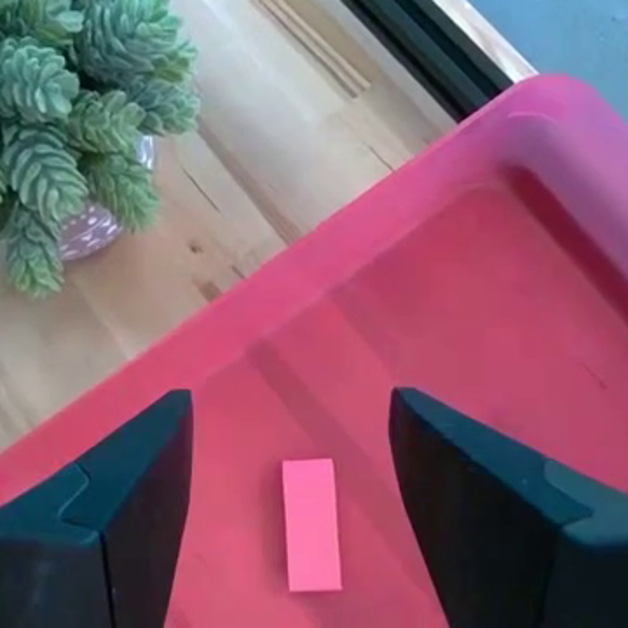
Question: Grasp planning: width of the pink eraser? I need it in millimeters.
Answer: A gripper closing on the pink eraser needs an opening of about 21mm.

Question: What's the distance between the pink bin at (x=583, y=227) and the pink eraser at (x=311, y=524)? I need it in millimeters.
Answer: The real-world distance between the pink bin and the pink eraser is approximately 169mm.

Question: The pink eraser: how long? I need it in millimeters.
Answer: The true length of the pink eraser, not its pixel size, is 51mm.

